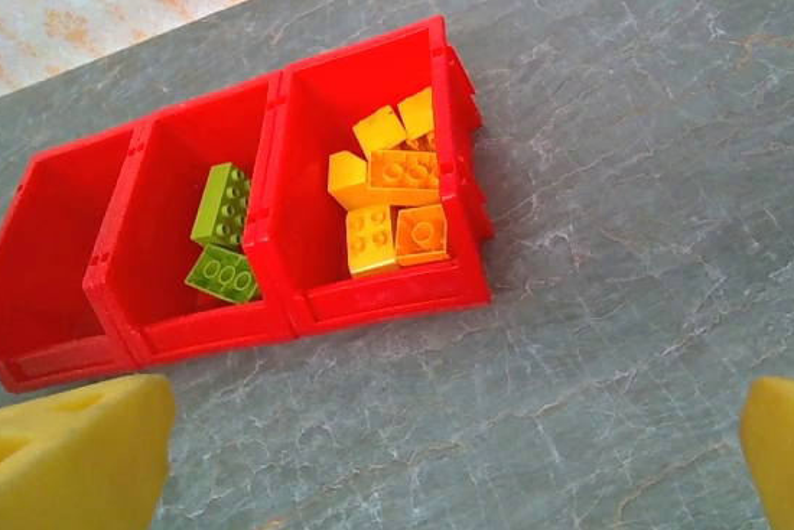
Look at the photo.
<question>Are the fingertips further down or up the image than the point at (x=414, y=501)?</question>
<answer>up</answer>
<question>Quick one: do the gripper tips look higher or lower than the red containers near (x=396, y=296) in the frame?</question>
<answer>lower</answer>
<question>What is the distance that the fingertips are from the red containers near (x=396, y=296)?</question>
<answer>about 228 millimetres</answer>
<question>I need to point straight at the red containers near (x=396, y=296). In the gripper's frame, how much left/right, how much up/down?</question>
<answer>left: 35 millimetres; down: 120 millimetres</answer>
